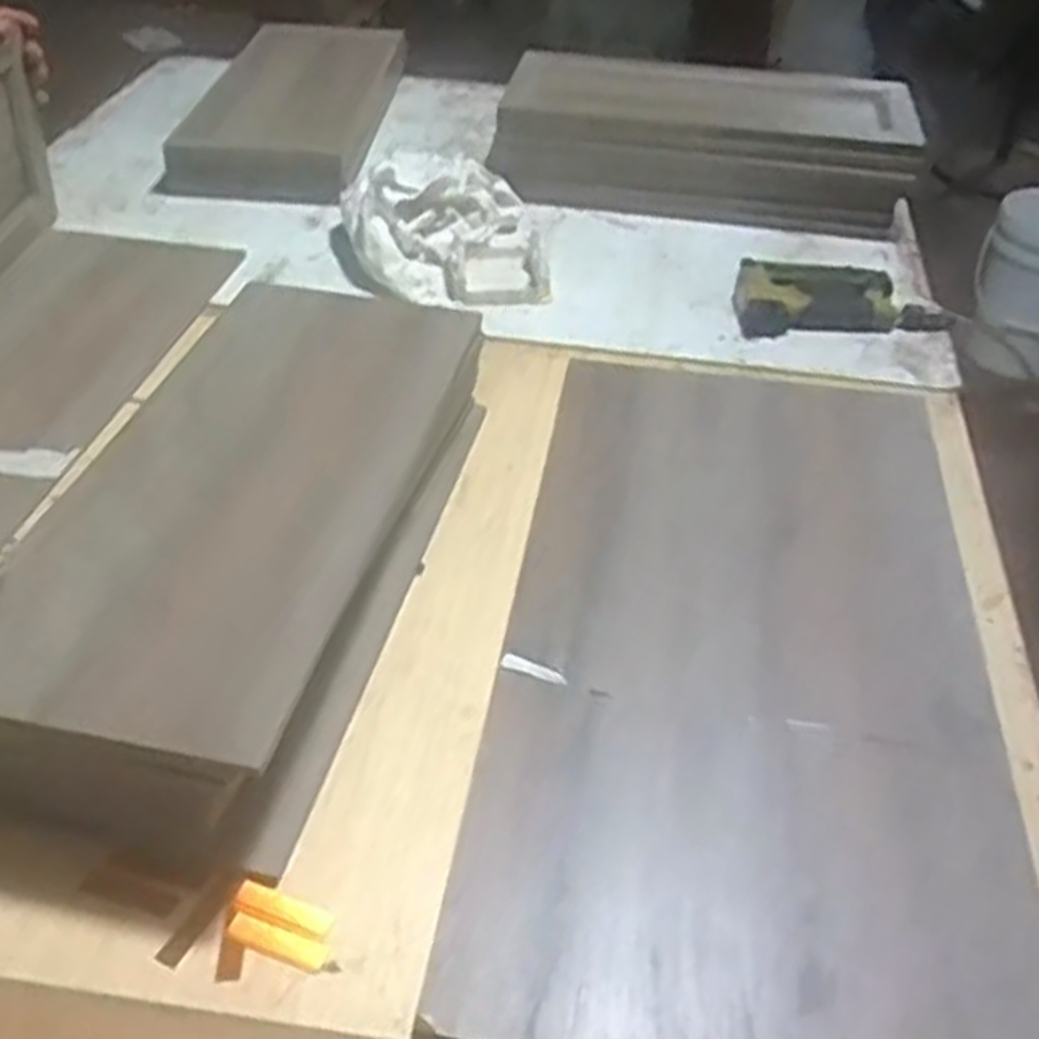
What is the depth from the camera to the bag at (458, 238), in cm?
128.9
